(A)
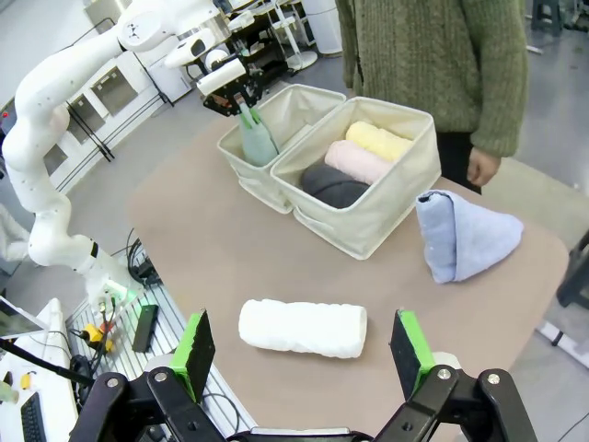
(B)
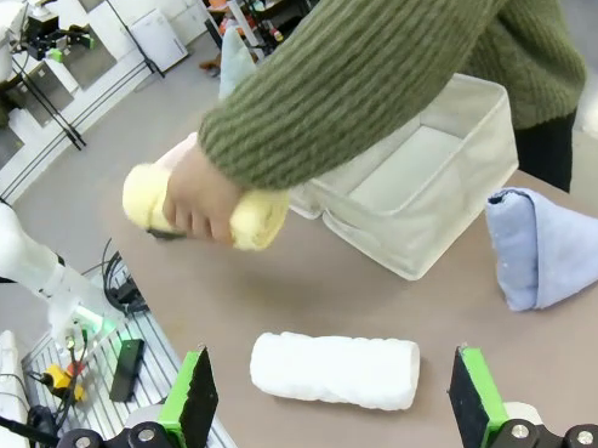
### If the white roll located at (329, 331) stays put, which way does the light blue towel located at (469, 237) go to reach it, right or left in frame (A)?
left

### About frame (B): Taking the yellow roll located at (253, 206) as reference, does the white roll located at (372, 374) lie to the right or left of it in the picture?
right

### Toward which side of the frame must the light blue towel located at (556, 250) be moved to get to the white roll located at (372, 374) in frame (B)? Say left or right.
left

